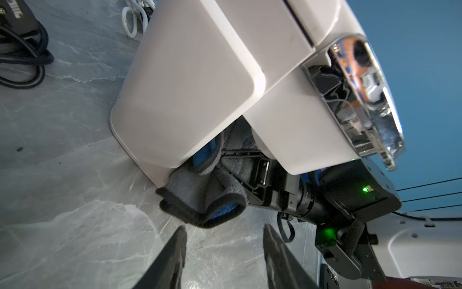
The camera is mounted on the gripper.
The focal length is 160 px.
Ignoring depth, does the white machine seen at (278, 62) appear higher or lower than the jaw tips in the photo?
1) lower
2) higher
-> 2
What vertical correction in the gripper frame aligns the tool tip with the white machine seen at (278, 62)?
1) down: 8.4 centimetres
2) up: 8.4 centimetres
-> 2
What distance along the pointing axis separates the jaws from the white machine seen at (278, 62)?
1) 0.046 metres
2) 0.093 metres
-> 1
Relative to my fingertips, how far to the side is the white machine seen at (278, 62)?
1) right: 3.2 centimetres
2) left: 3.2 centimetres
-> 1
